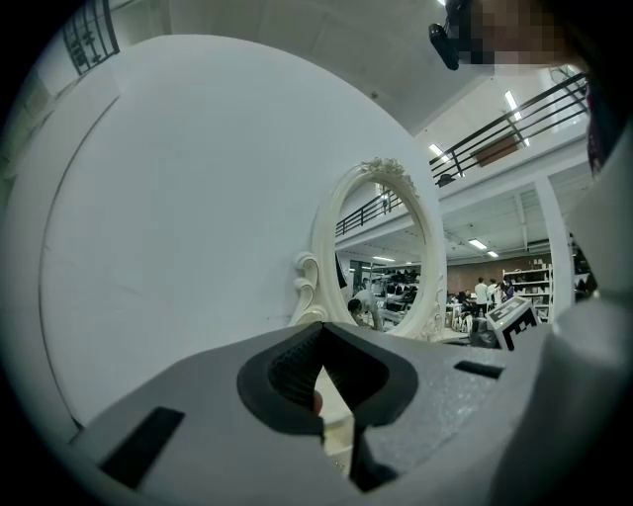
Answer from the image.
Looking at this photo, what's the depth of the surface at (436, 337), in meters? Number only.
0.482

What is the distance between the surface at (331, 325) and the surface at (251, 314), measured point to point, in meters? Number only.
0.301

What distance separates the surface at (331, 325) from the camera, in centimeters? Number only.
10.0

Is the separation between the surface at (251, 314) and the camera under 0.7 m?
yep

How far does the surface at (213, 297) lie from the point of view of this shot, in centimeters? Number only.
30.2

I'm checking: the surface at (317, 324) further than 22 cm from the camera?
nope

